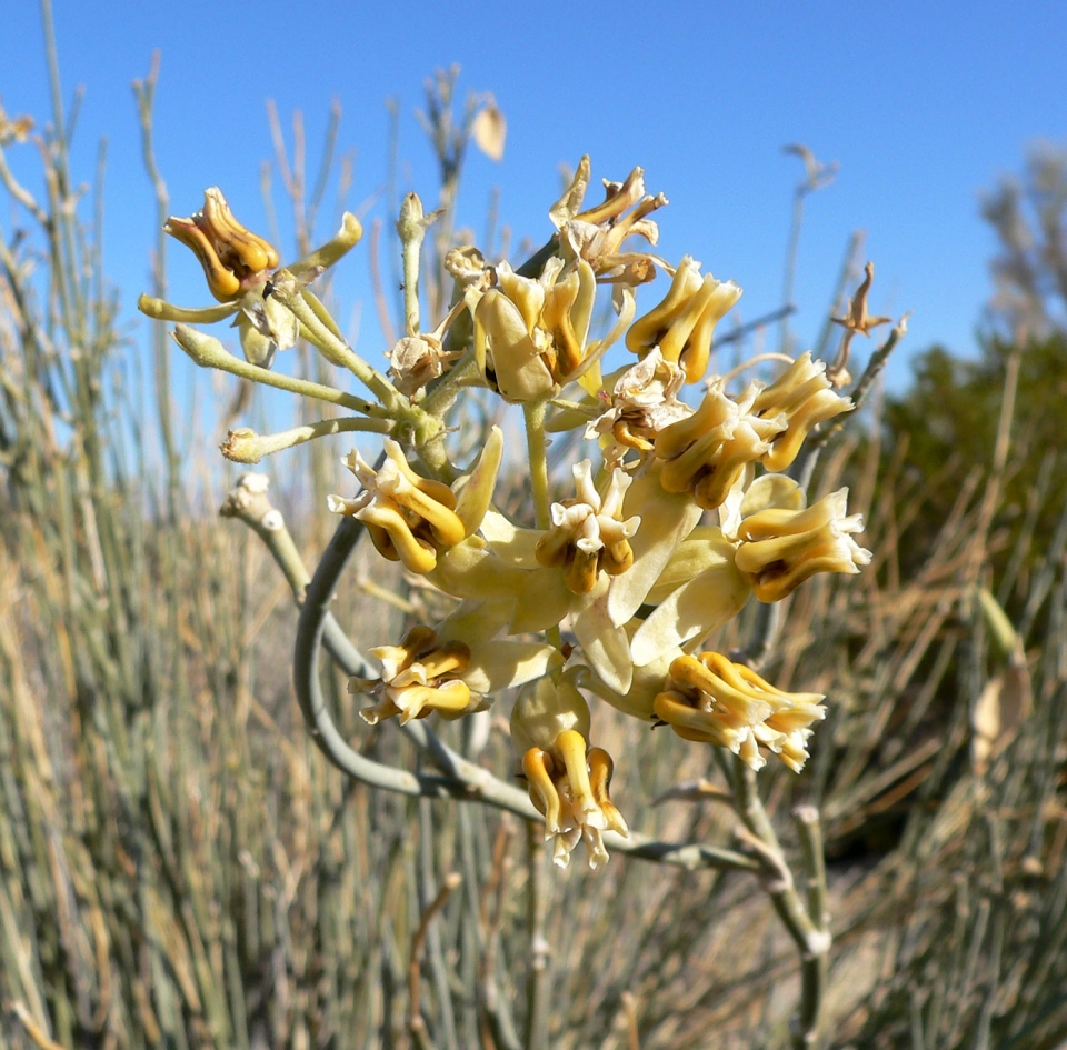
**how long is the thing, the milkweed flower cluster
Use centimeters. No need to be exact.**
6 centimetres

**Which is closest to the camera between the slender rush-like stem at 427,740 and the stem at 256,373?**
the stem

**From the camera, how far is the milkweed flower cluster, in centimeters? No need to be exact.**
10 centimetres

